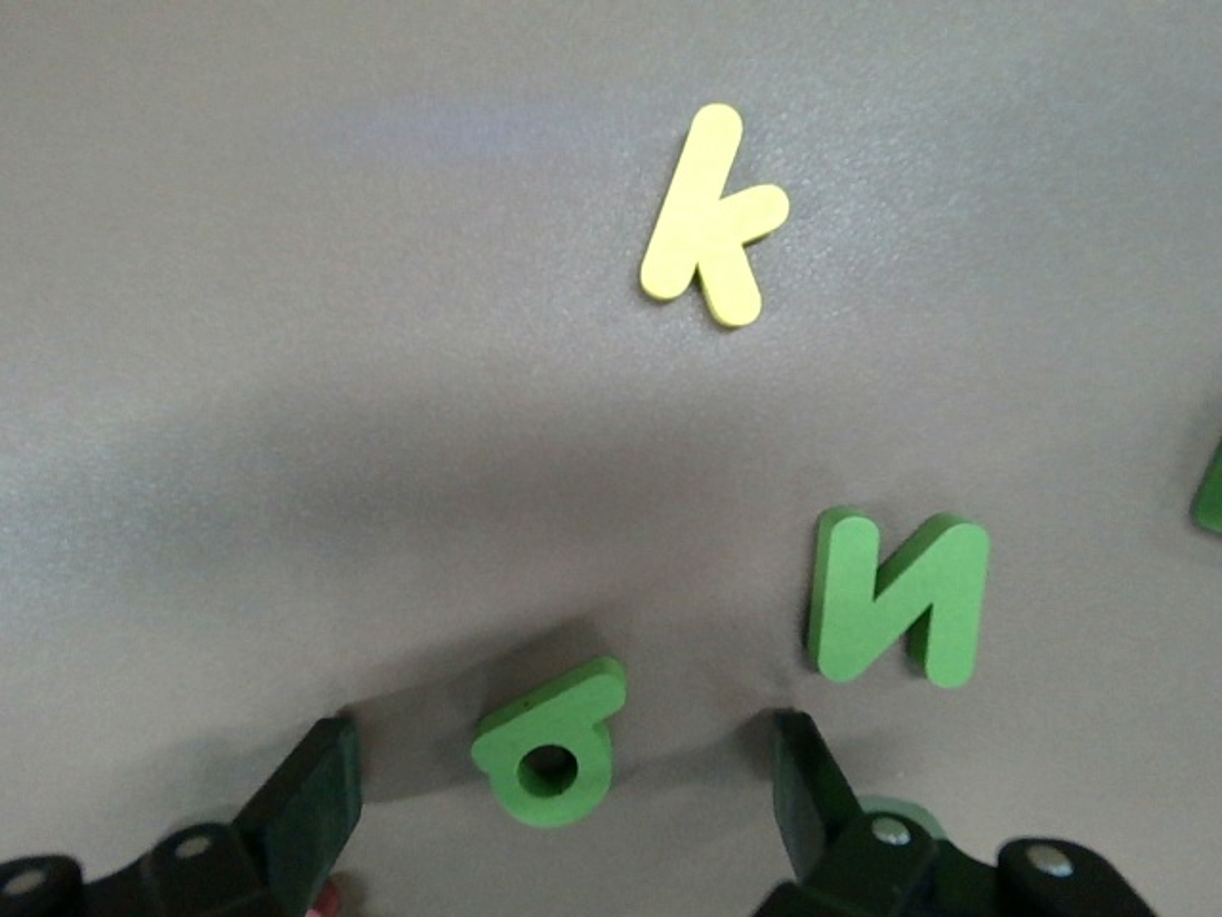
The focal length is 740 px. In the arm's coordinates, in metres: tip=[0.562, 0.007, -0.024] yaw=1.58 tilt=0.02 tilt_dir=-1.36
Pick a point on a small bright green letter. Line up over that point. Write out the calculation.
Small bright green letter: pixel (927, 593)
Going straight down, the gripper lands at: (566, 730)
Offset right in the image ≈ 0.069 m
Offset up in the image ≈ 0.038 m
Image right, in the arm's axes = (cos(yaw), sin(yaw)) = (cos(1.58), sin(1.58)) = (-0.009, 1.000)
Image up, in the arm's axes = (-sin(yaw), cos(yaw)) = (-1.000, -0.009)
Move = offset right × image right + offset up × image up = 0.069 × (-0.009, 1.000) + 0.038 × (-1.000, -0.009) = (-0.039, 0.069) m
Target = tip + move = (0.562, 0.007) + (-0.039, 0.069) = (0.523, 0.076) m
Distance to move = √((-0.039)² + 0.069²) = 0.079 m
Lined up to begin with (within 0.02 m)? 0.079 ≥ 0.02, so no
